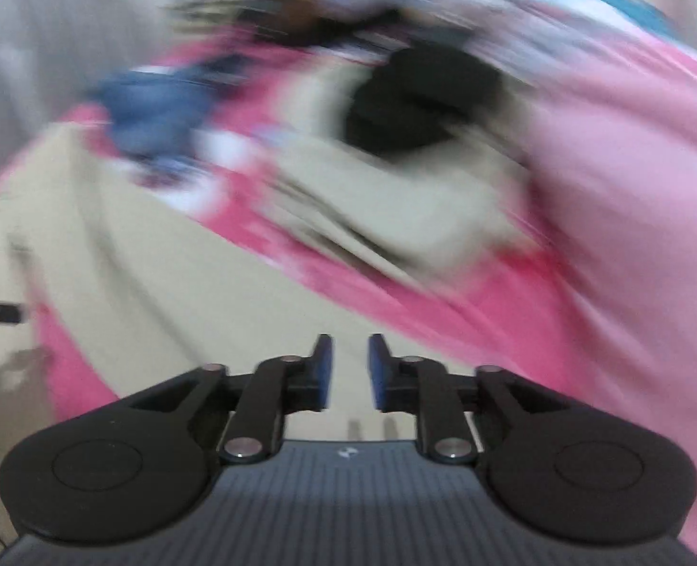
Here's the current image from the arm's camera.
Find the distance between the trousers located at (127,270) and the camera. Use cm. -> 32.5 centimetres
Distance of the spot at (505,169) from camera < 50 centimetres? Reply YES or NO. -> YES
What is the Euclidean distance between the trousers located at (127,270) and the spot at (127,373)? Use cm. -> 12.9 centimetres
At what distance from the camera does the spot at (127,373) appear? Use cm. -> 24.6 centimetres
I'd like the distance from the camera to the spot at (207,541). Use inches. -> 1.4 inches
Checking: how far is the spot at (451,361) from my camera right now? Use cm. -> 24.0 centimetres
